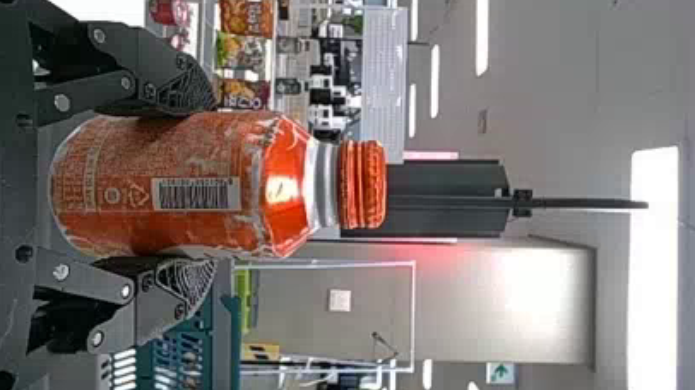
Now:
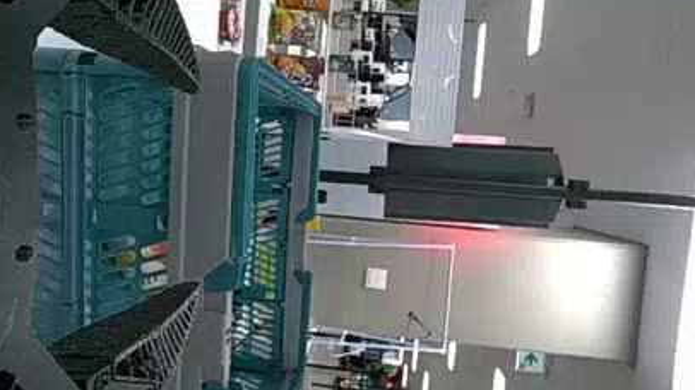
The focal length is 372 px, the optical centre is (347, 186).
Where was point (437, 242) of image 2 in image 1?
[397, 259]
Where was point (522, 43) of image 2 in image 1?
[472, 64]
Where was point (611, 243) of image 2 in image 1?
[561, 249]
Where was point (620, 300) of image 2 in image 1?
[576, 304]
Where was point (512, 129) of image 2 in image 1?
[469, 144]
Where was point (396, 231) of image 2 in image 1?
[357, 251]
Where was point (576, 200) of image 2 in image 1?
[521, 209]
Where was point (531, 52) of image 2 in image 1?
[480, 71]
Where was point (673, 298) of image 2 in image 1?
[621, 298]
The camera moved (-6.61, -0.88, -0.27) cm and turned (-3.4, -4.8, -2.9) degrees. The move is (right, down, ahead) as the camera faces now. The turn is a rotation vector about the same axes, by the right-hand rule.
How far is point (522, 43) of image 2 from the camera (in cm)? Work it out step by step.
Match in image 1: (472, 64)
Lens distortion: small
Without the rotation = (472, 64) rotated by (3.4, 4.8, 2.9) degrees = (518, 42)
Disparity in x = 518 - 522 = -4 px, too small to triangulate
Depth: about 412.0 cm
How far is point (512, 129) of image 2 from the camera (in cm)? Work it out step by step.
Match in image 1: (469, 144)
Lens distortion: small
Without the rotation = (469, 144) rotated by (3.4, 4.8, 2.9) degrees = (508, 127)
Disparity in x = 508 - 512 = -4 px, too small to triangulate
Depth: about 412.9 cm
